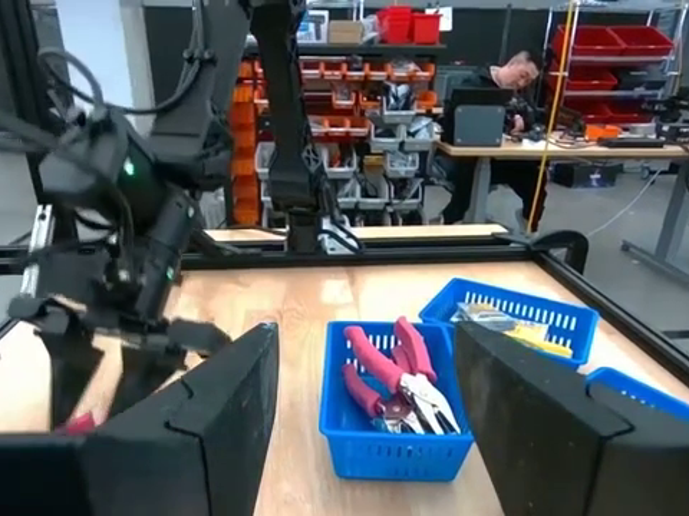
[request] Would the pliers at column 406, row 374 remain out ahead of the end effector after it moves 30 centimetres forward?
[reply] No.
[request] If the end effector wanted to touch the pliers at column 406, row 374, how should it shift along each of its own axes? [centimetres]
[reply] 5.4 centimetres right; 16.1 centimetres down; 21.9 centimetres forward.
